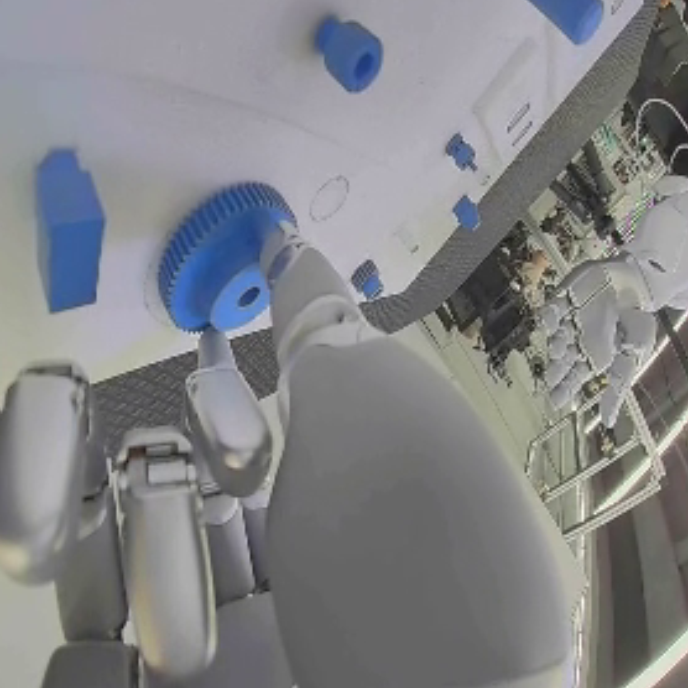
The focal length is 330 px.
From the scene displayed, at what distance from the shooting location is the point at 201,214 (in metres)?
0.11

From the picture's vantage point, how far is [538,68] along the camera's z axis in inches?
7.14

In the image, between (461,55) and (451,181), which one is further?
(451,181)

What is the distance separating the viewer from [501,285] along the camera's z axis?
1764 millimetres

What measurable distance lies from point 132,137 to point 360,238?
165mm

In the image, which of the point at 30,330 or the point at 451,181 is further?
the point at 451,181

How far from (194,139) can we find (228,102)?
14mm

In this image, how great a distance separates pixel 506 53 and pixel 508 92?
2.5 centimetres

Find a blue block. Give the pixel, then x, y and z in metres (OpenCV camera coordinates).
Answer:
(65, 226), at (-0.056, -0.021, 0.052)

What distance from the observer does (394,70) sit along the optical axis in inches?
4.69

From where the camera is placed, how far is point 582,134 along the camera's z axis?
1.536 feet

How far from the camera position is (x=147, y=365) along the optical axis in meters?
0.15

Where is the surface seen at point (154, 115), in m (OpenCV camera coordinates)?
(-0.047, -0.048, 0.070)

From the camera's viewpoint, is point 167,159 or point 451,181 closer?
point 167,159

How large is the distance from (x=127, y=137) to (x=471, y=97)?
0.610 feet

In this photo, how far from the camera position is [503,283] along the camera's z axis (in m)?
1.76

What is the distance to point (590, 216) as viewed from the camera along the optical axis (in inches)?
27.39

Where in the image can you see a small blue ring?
(347, 53)

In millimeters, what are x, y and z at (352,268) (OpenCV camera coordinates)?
(7, -45, 250)
